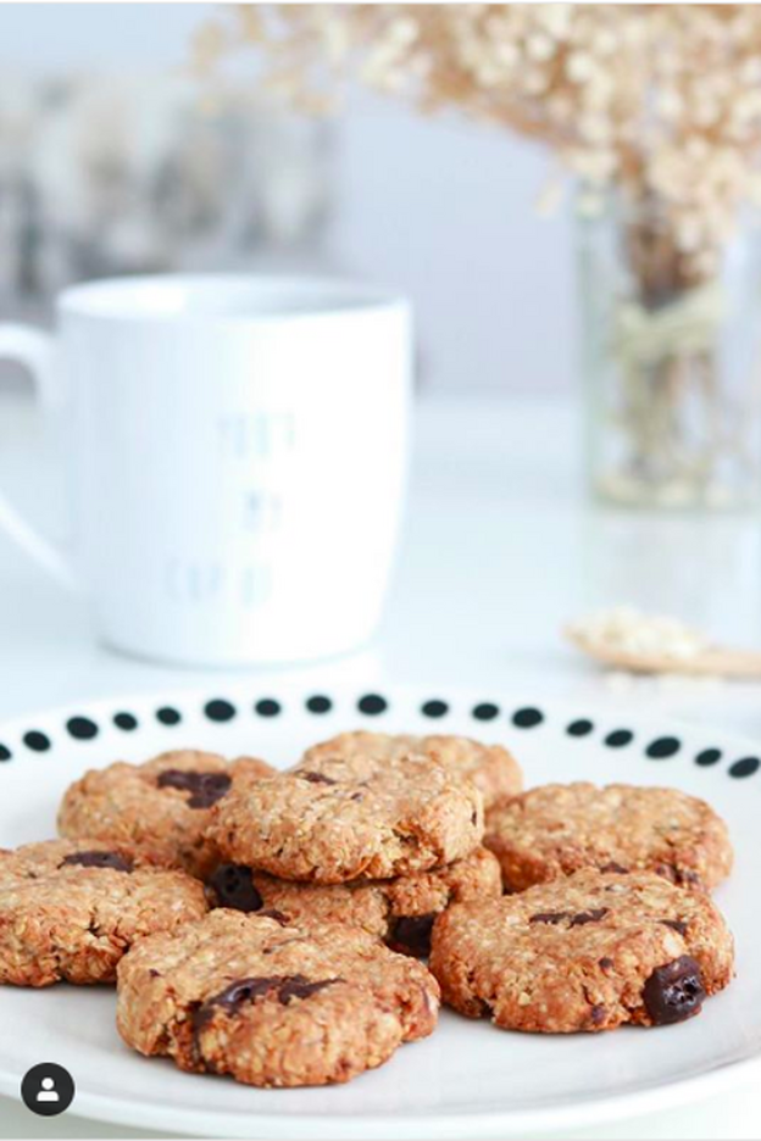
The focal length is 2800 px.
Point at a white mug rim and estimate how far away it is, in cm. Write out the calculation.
Position in the image: (220, 285)
Edge pixels: (59, 298), (405, 300)
Span in pixels = √((405 - 59)² + (300 - 298)²) = 346 px
Physical span ≈ 10.0 cm
Depth = focal length × physical span / span in pixels = 2800 × 10.0 / 346 = 80.9 cm
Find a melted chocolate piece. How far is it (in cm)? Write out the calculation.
Position in the image: (255, 992)
Edge pixels: (193, 1012), (339, 979)
Span in pixels = √((339 - 193)² + (1012 - 979)²) = 150 px
Physical span ≈ 2.7 cm
Depth = focal length × physical span / span in pixels = 2800 × 2.7 / 150 = 50.4 cm
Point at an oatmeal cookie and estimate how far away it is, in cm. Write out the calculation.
Position in the image: (273, 1001)
Edge pixels: (120, 994), (437, 1008)
Span in pixels = √((437 - 120)² + (1008 - 994)²) = 317 px
Physical span ≈ 5.7 cm
Depth = focal length × physical span / span in pixels = 2800 × 5.7 / 317 = 50.3 cm
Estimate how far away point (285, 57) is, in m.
0.923
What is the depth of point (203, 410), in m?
0.745
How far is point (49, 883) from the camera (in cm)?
54.8
